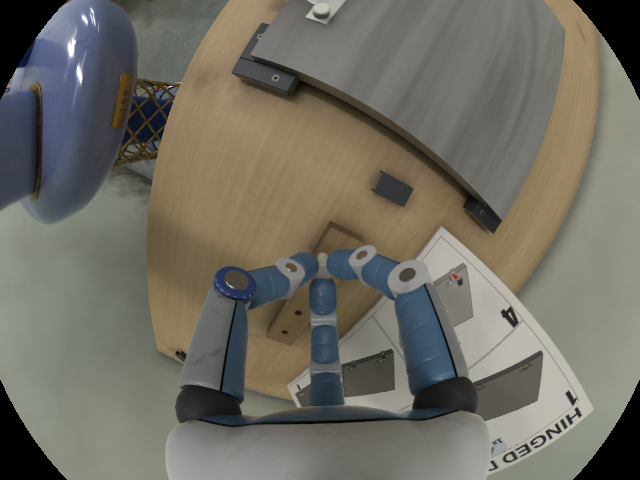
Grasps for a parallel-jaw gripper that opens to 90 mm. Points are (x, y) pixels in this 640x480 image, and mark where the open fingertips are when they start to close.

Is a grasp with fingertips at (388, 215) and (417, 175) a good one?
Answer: Yes

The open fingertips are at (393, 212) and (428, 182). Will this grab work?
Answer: No

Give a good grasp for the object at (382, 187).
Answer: [[380, 206], [401, 168]]

